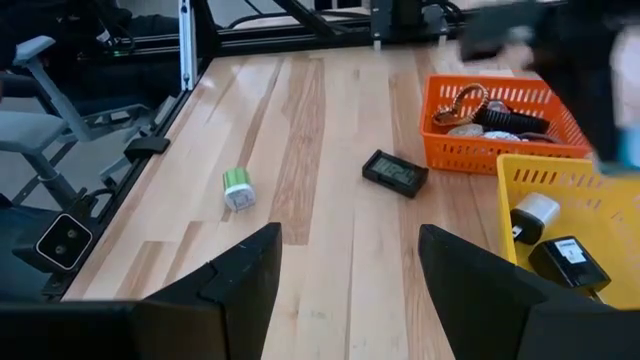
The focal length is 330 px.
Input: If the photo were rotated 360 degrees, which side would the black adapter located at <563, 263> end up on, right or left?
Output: Right.
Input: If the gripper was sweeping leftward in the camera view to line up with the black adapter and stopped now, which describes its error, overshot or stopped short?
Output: Overshot.
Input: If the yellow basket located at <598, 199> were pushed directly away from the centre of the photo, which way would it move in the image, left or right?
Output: Right.
